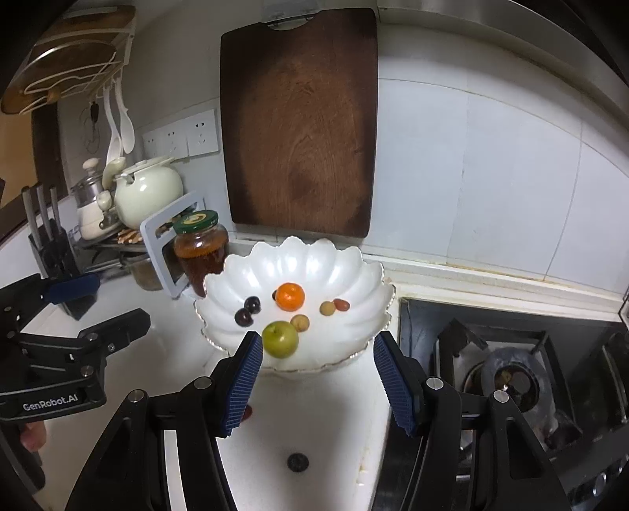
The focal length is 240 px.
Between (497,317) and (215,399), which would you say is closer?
(215,399)

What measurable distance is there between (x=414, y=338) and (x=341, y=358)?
122 mm

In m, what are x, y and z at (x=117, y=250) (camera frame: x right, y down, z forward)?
(-0.399, -0.040, 0.359)

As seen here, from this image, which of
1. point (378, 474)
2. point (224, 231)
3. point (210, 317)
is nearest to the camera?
point (378, 474)

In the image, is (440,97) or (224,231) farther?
(224,231)

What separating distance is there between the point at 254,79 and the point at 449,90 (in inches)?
12.09

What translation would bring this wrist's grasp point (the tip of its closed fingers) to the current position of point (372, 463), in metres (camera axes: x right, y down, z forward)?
(0.057, 0.168, 0.063)

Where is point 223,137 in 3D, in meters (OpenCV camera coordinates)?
(-0.171, -0.240, 0.367)

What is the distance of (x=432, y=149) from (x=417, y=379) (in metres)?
0.358

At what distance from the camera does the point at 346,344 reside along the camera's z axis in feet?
1.046

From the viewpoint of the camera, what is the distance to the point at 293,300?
367 millimetres

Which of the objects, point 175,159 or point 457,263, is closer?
point 457,263

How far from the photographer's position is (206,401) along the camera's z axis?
66mm

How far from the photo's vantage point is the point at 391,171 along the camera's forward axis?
357 mm

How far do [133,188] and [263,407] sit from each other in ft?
1.409

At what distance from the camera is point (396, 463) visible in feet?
0.610

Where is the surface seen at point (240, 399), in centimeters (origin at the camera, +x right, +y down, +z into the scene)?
(-2.9, 4.9, 7.9)

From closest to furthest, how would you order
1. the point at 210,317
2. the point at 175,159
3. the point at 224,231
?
1. the point at 210,317
2. the point at 224,231
3. the point at 175,159

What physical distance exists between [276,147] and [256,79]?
0.420 ft

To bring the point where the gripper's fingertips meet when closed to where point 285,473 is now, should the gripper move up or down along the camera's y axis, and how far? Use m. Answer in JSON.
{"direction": "down", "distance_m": 0.176}

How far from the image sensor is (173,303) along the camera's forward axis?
1.352 ft

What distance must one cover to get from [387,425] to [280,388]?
14.0cm

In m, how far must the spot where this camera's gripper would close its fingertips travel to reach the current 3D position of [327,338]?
0.217

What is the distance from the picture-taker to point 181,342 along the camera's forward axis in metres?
0.336

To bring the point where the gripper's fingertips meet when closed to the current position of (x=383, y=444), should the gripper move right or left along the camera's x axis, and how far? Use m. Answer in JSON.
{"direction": "right", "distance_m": 0.072}

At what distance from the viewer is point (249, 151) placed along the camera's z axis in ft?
1.218

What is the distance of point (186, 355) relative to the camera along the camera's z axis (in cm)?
31.4
